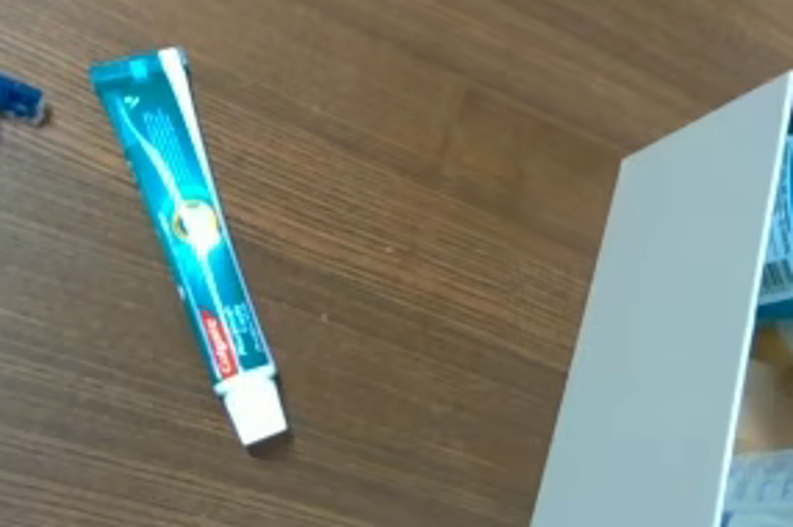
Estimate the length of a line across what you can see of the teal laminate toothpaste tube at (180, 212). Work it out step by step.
Real size ≈ 14.2 cm
Edge pixels: (134, 56), (249, 445)
Size in pixels = √((249 − 134)² + (445 − 56)²) = 406 px
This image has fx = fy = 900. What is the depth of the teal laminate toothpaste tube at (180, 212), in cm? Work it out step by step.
Distance from the camera = focal length × real size / size in pixels = 900 × 14.2 / 406 = 31.5 cm
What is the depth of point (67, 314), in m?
0.299
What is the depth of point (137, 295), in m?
0.309
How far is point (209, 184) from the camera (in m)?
0.312
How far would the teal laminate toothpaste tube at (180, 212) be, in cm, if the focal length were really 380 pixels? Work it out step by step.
Distance from the camera = focal length × real size / size in pixels = 380 × 14.2 / 406 = 13.3 cm
